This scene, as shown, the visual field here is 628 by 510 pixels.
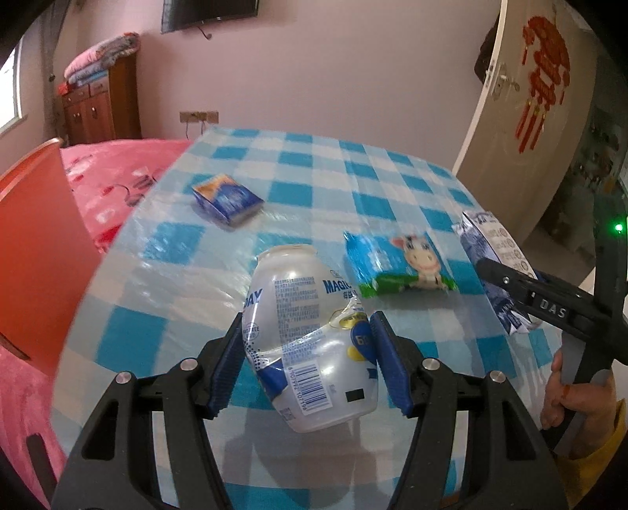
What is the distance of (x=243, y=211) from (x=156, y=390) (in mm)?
209

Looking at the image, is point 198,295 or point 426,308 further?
point 426,308

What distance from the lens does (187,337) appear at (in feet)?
0.507

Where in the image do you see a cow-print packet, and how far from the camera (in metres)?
[400,266], 0.204 metres

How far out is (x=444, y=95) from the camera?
1.043m

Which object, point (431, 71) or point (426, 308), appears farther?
point (431, 71)

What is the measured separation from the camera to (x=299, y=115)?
1329 millimetres

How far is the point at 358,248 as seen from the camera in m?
0.221

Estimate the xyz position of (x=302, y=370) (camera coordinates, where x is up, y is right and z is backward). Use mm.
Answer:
(-45, -3, -88)

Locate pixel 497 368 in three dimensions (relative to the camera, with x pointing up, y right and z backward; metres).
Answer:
(-0.113, 0.190, -0.170)

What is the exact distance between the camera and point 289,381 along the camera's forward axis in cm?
8.6

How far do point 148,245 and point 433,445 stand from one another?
26.1 centimetres

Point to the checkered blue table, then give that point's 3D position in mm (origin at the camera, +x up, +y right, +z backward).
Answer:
(314,164), at (152, 6, -378)

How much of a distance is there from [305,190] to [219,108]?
4.945ft

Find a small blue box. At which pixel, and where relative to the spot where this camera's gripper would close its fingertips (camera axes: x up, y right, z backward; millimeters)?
[228, 197], offset (100, -91, -120)

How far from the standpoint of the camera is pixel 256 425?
0.124 meters

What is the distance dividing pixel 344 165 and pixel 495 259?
0.300 m

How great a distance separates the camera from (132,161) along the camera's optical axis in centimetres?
53.7

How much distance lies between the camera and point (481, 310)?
0.721ft

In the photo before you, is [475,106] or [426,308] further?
[475,106]

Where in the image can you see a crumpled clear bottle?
(310, 337)
